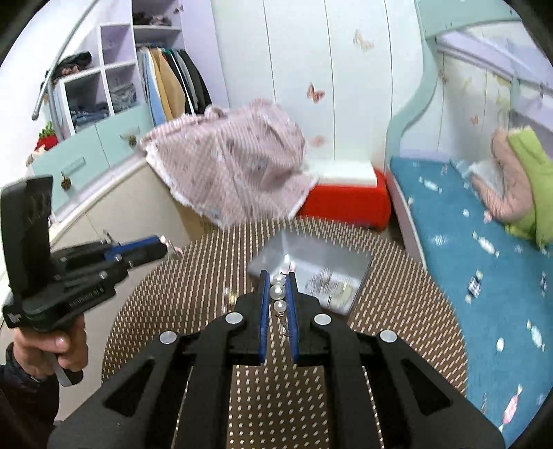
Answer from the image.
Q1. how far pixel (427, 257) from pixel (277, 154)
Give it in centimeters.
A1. 86.9 cm

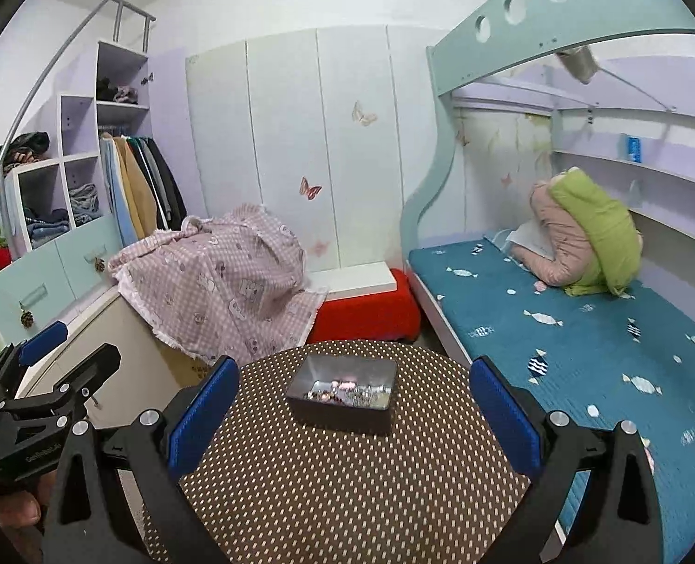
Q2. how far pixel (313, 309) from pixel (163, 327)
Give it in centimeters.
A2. 72.2 cm

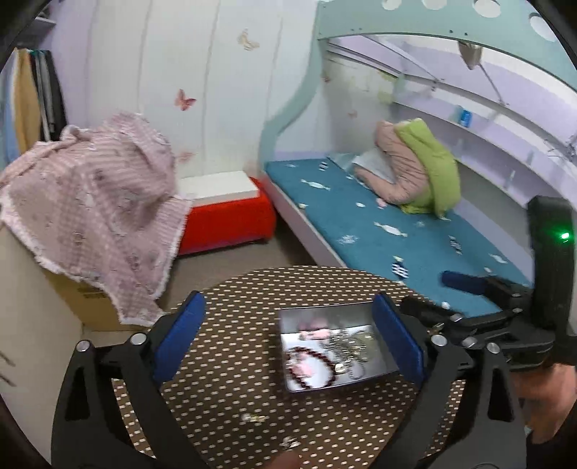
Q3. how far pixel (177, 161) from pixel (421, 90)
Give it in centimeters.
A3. 191.5 cm

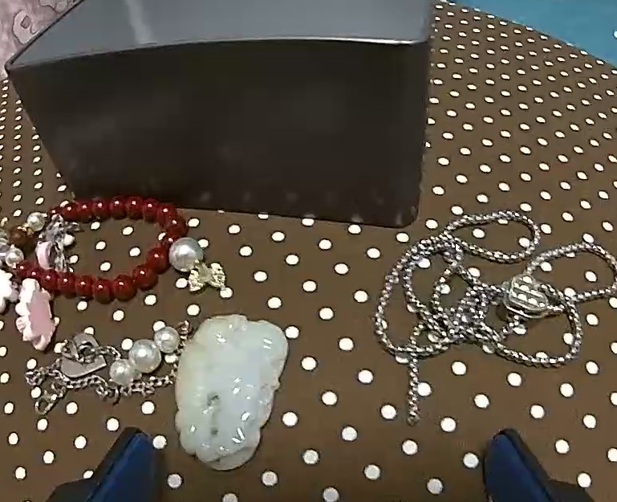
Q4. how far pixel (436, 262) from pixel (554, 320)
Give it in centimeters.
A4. 4.2 cm

